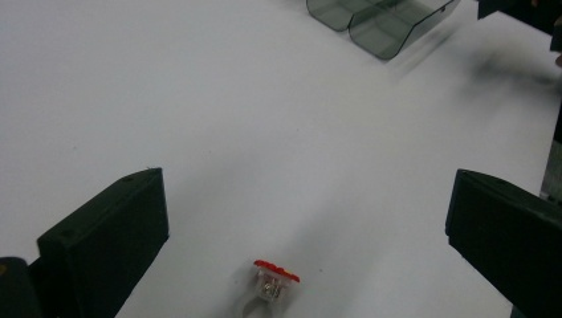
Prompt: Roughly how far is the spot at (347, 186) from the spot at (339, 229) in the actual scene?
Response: 0.035 m

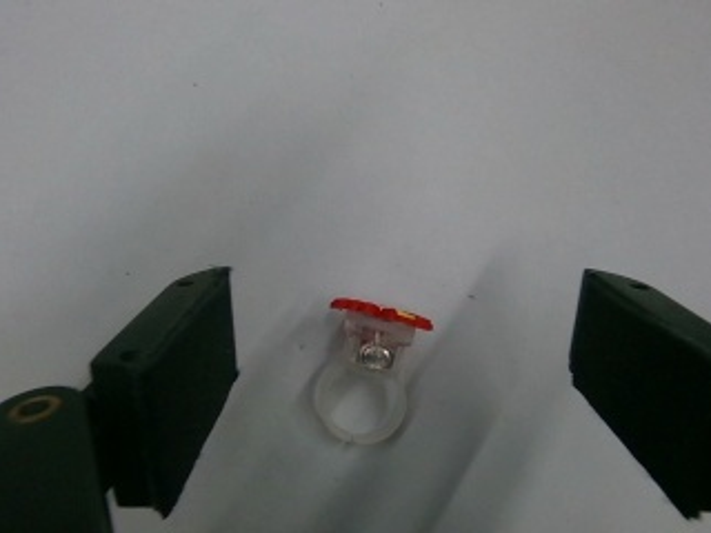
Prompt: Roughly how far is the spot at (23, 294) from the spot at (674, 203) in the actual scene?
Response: 0.193 m

